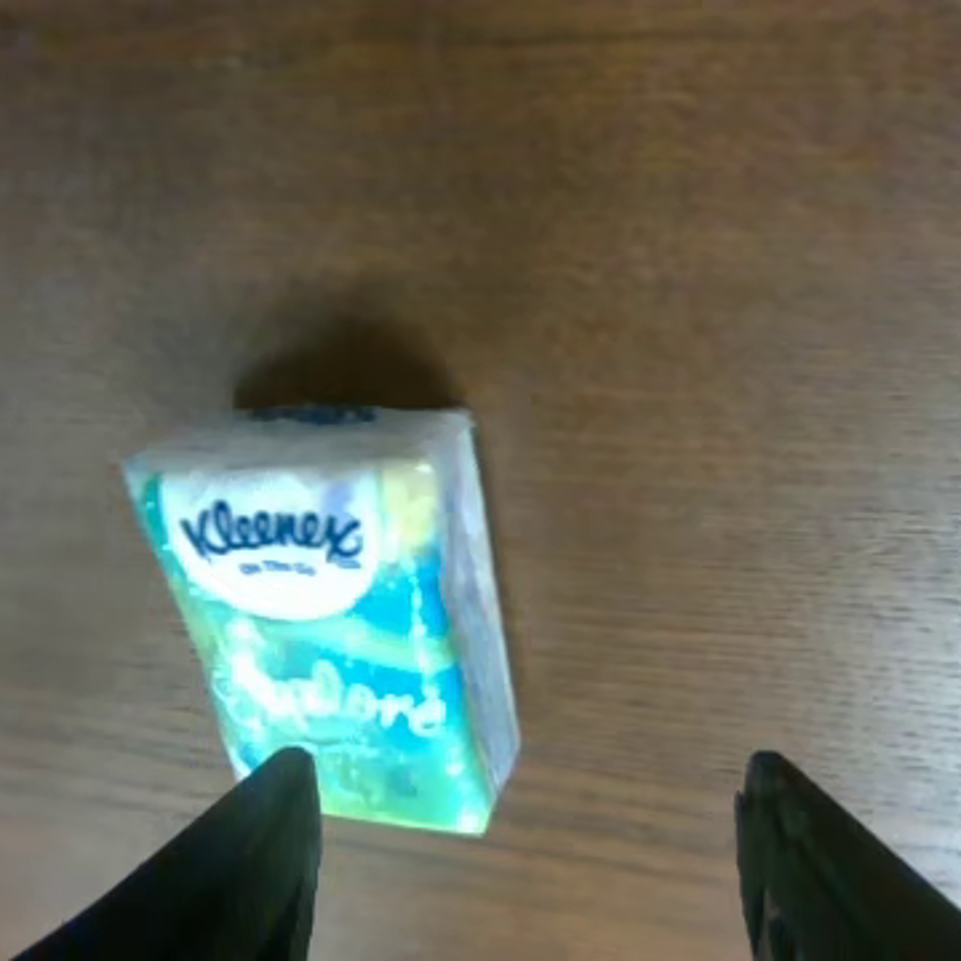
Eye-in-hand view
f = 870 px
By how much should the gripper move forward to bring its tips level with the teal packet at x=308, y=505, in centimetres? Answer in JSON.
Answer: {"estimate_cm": 4.2}
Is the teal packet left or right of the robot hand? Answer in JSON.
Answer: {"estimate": "left"}
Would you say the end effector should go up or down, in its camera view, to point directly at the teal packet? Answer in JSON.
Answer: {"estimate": "up"}
